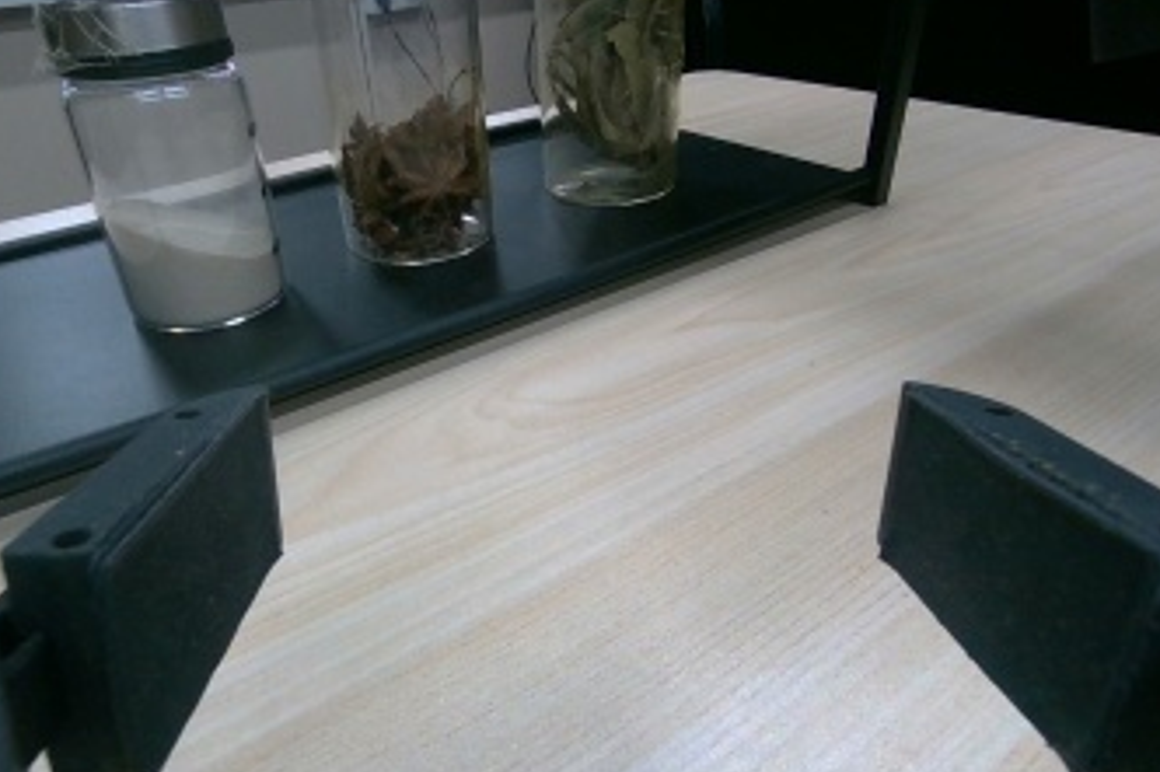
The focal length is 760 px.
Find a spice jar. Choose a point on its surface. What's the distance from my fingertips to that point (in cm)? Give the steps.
Where the fingertips would meet: pixel (584, 417), depth ~ 11.4 cm
Spice jar: pixel (138, 43), depth ~ 22.3 cm
Ahead = object depth - fingertip depth = 22.3 - 11.4 = 10.9 cm
Right of the fingertips ~ -12.3 cm
Down from the fingertips ~ -10.3 cm
Straight-line distance = sqrt(ahead**2 + right**2 + down**2) = sqrt(10.9**2 + (-12.3)**2 + (-10.3)**2) = 19.4 cm
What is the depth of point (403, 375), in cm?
25.4
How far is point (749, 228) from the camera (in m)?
0.33
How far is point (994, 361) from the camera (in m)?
0.24
